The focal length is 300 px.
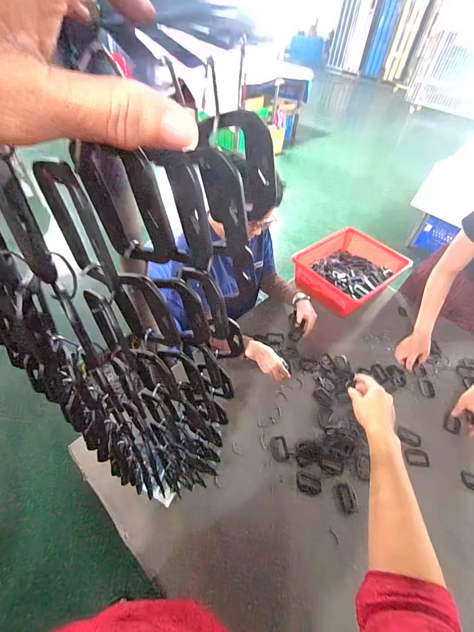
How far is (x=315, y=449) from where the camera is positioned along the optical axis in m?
0.777

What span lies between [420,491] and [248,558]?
448mm

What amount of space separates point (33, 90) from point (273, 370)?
2.658 feet

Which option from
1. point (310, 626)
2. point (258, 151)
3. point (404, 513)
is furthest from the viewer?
point (310, 626)

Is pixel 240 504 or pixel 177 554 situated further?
pixel 240 504

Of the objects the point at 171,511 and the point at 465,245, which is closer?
the point at 171,511

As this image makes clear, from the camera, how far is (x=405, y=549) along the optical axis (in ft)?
1.147

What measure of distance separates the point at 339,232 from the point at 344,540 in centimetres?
107.9

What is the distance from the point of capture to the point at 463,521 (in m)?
0.694

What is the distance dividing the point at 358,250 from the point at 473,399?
2.228ft

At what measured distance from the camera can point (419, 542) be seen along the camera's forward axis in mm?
347

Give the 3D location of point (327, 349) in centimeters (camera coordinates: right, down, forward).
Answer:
(32.0, 11.6, 105.3)

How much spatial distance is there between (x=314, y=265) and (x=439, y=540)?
0.893 m

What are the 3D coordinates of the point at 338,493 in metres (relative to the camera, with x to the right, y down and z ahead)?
(0.240, 0.420, 0.708)

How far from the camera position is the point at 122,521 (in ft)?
2.118

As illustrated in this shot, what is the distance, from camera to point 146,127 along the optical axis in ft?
0.342

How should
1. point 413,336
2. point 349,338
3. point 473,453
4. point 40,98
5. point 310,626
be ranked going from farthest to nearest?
point 349,338 > point 413,336 > point 473,453 > point 310,626 > point 40,98

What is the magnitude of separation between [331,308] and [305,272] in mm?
162

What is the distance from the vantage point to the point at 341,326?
104.5 centimetres

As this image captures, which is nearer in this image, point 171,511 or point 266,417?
point 171,511

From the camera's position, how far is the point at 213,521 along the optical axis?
0.688 metres

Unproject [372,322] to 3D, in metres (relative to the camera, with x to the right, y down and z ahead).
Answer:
(0.502, 0.025, 1.106)

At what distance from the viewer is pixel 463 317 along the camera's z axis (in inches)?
39.60
